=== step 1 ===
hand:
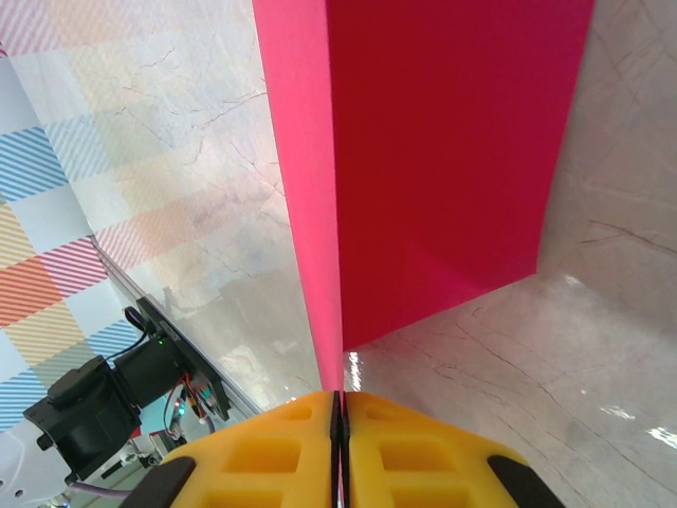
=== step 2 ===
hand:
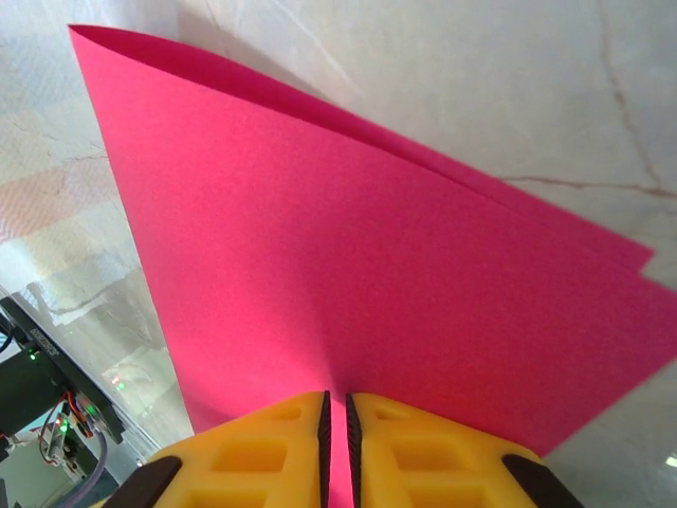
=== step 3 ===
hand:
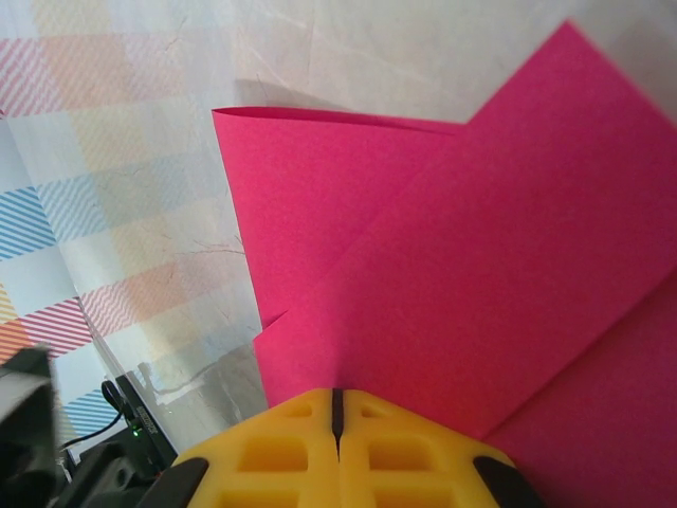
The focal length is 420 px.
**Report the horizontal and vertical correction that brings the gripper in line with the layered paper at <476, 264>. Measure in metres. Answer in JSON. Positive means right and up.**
{"right_m": 0.017, "up_m": 0.047}

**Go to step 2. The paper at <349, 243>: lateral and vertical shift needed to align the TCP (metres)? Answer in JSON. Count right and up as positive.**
{"right_m": 0.001, "up_m": 0.045}

